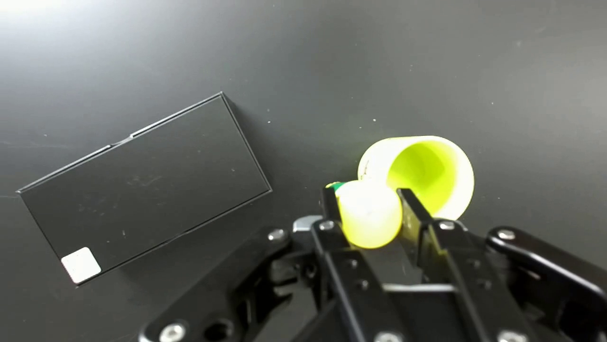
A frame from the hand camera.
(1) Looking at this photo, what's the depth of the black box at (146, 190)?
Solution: 31.3 centimeters or so.
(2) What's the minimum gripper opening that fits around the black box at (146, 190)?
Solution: I'd say 9.9 centimeters.
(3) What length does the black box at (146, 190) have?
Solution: Around 19.7 centimeters, longest side.
